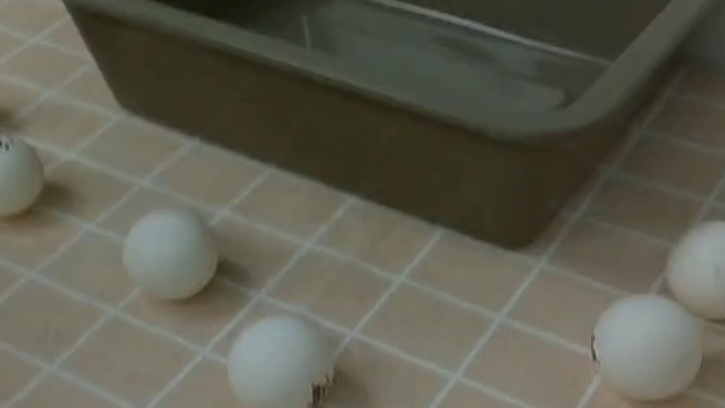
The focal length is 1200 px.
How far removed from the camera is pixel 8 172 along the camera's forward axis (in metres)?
0.535

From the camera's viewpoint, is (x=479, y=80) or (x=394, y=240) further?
(x=479, y=80)

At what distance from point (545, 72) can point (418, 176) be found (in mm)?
152

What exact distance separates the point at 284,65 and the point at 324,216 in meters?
0.087

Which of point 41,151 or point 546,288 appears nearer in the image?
point 546,288

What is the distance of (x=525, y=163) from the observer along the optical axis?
1.568 feet

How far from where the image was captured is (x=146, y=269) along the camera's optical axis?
1.611 feet

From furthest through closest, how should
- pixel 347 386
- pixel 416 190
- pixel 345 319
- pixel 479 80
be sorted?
pixel 479 80, pixel 416 190, pixel 345 319, pixel 347 386

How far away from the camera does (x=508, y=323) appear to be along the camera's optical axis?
0.494 meters

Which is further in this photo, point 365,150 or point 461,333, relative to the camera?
point 365,150

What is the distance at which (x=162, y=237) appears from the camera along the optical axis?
0.490 meters

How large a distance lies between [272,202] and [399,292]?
86 millimetres

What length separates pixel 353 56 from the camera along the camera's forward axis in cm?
66.2

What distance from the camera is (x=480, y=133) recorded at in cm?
47.2

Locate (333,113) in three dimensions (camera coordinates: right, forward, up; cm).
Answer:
(-1.3, 51.9, 3.9)

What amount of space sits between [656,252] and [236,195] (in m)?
0.193

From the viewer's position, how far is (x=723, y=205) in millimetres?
552

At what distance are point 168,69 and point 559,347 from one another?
225 millimetres

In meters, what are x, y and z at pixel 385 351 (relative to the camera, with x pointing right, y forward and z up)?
(0.009, 0.483, -0.060)

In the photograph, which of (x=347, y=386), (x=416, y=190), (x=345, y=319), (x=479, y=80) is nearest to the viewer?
(x=347, y=386)

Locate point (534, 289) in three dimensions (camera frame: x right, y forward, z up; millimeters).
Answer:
(73, 510, -36)

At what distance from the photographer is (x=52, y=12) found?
2.336 ft

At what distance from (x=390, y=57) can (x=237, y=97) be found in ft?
0.438
